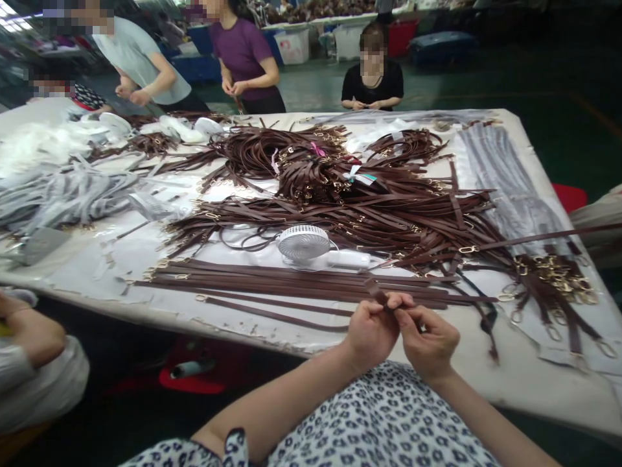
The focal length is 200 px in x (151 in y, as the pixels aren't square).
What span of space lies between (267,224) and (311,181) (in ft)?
1.00

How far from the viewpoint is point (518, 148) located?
1.02 metres

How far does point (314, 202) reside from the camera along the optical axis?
0.92 m

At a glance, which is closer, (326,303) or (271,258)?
(326,303)

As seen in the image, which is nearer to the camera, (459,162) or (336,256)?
(336,256)

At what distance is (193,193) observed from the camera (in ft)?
4.02

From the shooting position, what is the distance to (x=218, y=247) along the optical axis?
0.91 metres

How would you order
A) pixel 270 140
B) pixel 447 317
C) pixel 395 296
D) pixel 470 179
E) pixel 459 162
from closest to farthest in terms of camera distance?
1. pixel 395 296
2. pixel 447 317
3. pixel 470 179
4. pixel 459 162
5. pixel 270 140

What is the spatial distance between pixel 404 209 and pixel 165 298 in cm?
99.9

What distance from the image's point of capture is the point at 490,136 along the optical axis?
3.534 feet

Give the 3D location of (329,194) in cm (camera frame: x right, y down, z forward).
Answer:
(8.2, -22.1, 87.0)

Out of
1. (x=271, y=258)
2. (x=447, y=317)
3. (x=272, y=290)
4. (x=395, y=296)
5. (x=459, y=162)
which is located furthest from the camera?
(x=459, y=162)

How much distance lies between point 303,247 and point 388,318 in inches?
15.31

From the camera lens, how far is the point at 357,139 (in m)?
1.26

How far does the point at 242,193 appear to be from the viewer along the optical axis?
112.5 centimetres

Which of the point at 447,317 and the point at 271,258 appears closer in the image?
the point at 447,317

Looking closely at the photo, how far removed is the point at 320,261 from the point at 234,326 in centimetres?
38.3

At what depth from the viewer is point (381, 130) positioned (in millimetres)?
1247

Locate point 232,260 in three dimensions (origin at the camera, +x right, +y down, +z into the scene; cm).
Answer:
(-31.2, 14.4, 84.9)

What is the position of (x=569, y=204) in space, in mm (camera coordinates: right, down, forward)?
(1469, -219, 1043)

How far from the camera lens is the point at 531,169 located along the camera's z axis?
2.988 ft

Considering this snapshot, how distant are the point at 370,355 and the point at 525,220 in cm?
80.7

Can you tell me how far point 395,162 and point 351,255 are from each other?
0.74m
